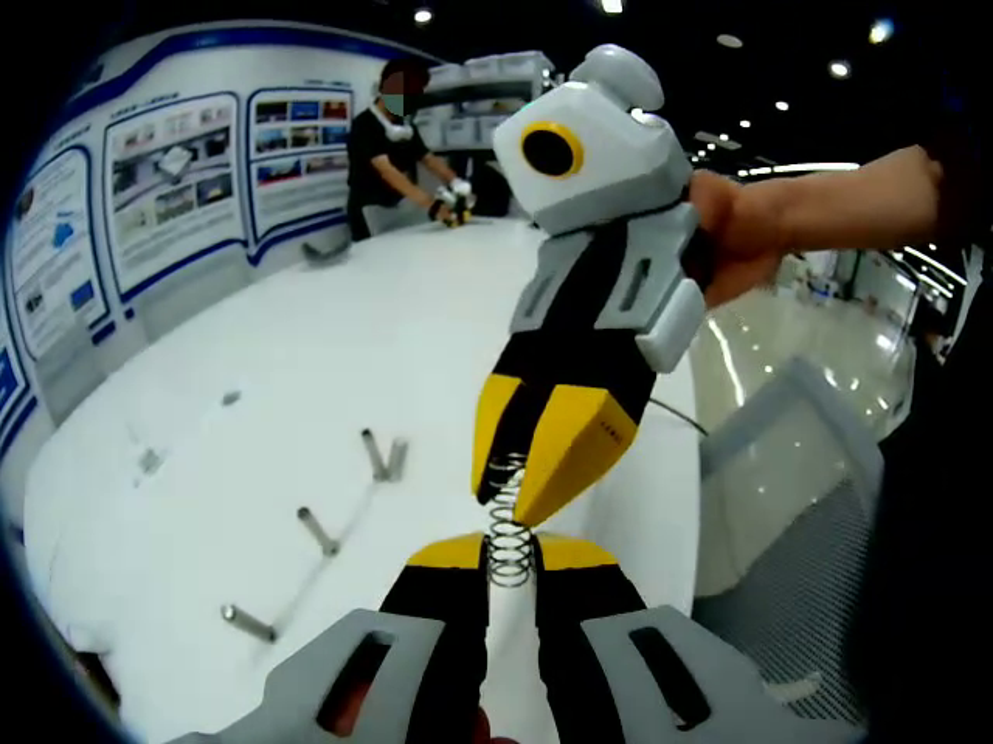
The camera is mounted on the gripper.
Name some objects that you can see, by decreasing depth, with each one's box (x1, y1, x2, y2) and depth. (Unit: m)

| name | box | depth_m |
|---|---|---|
| silver metal cylinder | [388, 439, 408, 482] | 0.315 |
| silver metal cylinder | [362, 428, 389, 482] | 0.282 |
| silver metal cylinder | [296, 507, 340, 556] | 0.210 |

